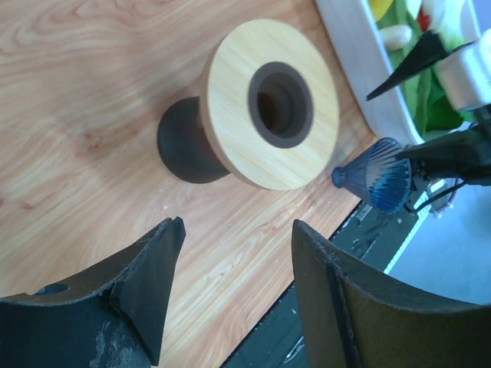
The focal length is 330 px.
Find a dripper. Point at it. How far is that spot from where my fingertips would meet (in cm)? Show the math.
Where the fingertips would meet: at (233, 226), depth ≈ 14.9 cm
Dripper: at (380, 176), depth ≈ 43.5 cm
Forward = object depth − fingertip depth = 43.5 − 14.9 = 28.6 cm
Right of the fingertips ≈ 19.0 cm
Down from the fingertips ≈ -3.1 cm
Distance = √(forward² + right² + down²) = √(28.6² + 19.0² + (-3.1)²) = 34.5 cm
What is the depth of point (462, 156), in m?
0.308
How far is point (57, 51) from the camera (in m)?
0.287
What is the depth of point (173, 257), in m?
0.137
